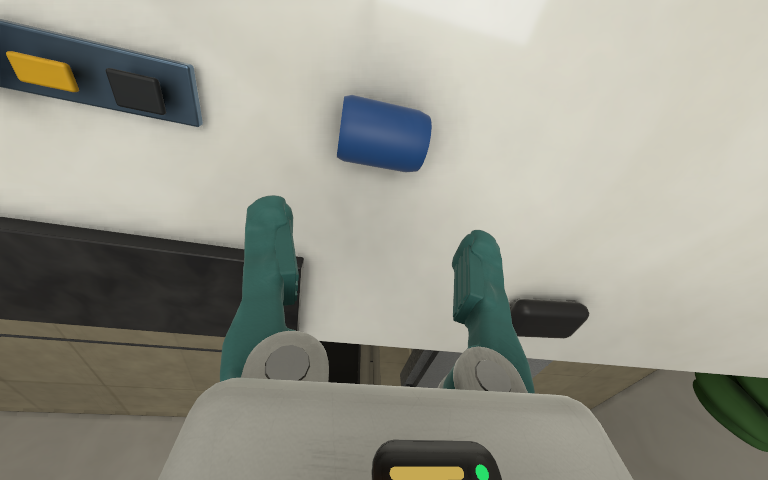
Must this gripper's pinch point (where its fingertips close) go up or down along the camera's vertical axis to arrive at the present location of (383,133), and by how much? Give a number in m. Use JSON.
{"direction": "up", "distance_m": 0.066}

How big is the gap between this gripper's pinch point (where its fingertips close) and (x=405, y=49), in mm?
140

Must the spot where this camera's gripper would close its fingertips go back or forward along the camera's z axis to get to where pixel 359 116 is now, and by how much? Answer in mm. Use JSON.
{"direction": "forward", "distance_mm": 50}

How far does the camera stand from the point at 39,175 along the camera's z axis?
0.740ft

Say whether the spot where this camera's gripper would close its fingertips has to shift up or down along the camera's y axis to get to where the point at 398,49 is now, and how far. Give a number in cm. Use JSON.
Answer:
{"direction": "up", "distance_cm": 12.4}

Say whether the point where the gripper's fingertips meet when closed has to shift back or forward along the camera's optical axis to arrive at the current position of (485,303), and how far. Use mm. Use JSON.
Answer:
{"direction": "back", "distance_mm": 30}

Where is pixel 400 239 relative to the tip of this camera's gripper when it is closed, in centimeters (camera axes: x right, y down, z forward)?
(1.9, 0.3, 16.2)

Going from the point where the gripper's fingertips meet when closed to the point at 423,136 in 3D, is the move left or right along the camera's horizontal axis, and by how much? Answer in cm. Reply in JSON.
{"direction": "right", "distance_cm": 2.9}

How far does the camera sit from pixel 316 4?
0.551 ft

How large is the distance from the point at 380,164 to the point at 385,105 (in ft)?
0.12

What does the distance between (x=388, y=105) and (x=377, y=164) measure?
0.127ft

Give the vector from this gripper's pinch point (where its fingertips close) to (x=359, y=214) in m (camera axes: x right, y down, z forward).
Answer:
(-0.021, -0.021, 0.141)

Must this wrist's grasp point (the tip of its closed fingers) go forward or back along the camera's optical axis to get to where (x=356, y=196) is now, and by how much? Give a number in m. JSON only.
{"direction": "forward", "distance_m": 0.128}

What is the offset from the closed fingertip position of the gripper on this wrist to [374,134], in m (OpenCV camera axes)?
(-0.004, -0.065, 0.054)

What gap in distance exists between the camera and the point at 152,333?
1622 mm

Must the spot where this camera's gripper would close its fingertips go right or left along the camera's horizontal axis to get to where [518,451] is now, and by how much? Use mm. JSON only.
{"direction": "right", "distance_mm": 24}

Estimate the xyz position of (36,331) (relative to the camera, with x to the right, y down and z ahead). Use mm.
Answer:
(-1972, 519, 1560)

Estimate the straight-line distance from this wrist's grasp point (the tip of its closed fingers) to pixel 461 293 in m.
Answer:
0.04

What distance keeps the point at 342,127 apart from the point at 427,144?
57mm

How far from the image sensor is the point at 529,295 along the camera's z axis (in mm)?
352
